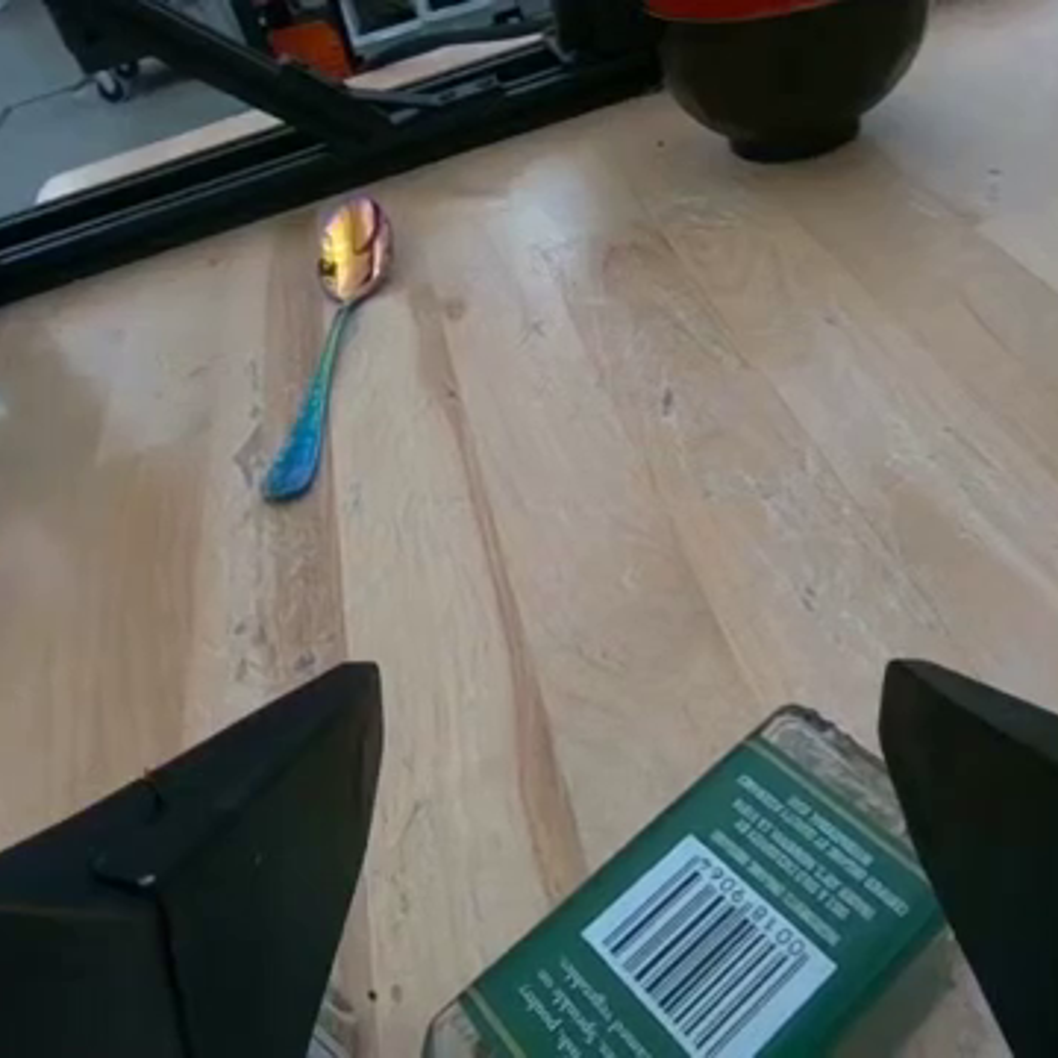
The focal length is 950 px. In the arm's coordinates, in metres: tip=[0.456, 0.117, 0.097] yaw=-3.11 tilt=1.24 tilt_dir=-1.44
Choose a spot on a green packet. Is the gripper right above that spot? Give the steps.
Green packet: at (747, 903)
Spot straight below the gripper: (701, 904)
Error right in the image ≈ 0.007 m
Error up in the image ≈ 0.000 m
Image right, in the arm's axes = (cos(yaw), sin(yaw)) = (cos(-3.11), sin(-3.11)) = (-1.000, -0.032)
Image up, in the arm's axes = (-sin(yaw), cos(yaw)) = (0.032, -1.000)
Move = error right × image right + error up × image up = 0.007 × (-1.000, -0.032) + 0.000 × (0.032, -1.000) = (-0.007, 0.000) m
New position = tip + move = (0.456, 0.117) + (-0.007, 0.000) = (0.449, 0.117) m
Distance to move = √((-0.007)² + 0.000²) = 0.007 m
Lined up (within 0.02 m)? 0.007 < 0.02, so yes
